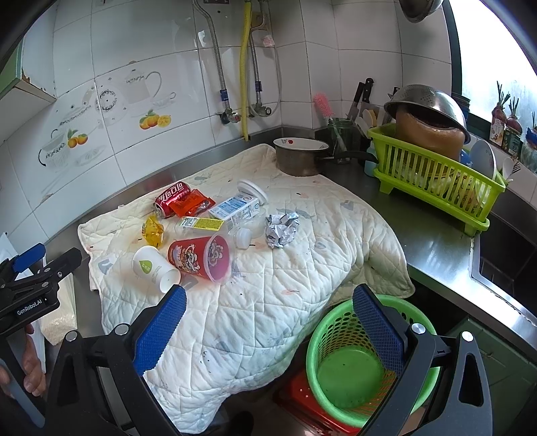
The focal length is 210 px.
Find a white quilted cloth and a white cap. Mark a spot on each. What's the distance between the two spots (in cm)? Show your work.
White quilted cloth: pixel (239, 333), depth: about 28.1 cm
White cap: pixel (243, 236), depth: about 39.8 cm
Difference across the image: about 14.3 cm
Depth difference = 39.8 - 28.1 = 11.7 cm
Total distance = sqrt(difference across the image^2 + depth difference^2) = sqrt(14.3^2 + 11.7^2) = 18.5 cm
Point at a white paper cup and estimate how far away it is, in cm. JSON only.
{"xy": [150, 265], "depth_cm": 32.5}
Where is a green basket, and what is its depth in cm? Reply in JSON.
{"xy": [349, 380], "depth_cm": 42.5}
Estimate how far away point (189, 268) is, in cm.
34.3
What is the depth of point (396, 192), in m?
0.544
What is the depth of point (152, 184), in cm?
54.4
